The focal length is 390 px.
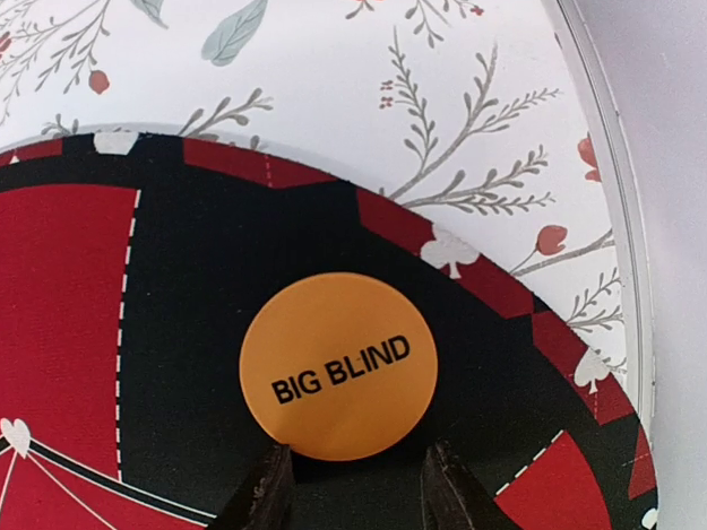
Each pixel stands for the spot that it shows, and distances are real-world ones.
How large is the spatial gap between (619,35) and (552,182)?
10.8 cm

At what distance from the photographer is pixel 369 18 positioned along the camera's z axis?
9.4 cm

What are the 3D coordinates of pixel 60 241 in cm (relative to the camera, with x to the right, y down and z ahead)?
(-8.4, -0.7, 8.9)

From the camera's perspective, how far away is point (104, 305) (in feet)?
0.29

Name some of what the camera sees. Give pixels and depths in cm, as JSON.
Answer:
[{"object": "orange disc", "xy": [337, 365], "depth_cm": 9.1}]

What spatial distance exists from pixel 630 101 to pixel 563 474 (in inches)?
6.25

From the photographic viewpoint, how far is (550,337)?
9.7 centimetres

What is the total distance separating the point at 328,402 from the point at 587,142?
4.17 inches

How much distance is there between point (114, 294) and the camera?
0.09 metres

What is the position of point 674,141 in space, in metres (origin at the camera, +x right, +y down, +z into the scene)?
(0.132, -0.050, 0.114)

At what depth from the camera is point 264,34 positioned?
0.09m

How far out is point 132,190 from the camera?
0.295ft

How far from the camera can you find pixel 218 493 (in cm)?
9.3

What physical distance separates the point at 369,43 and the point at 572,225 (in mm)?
77

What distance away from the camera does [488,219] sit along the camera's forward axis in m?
0.10
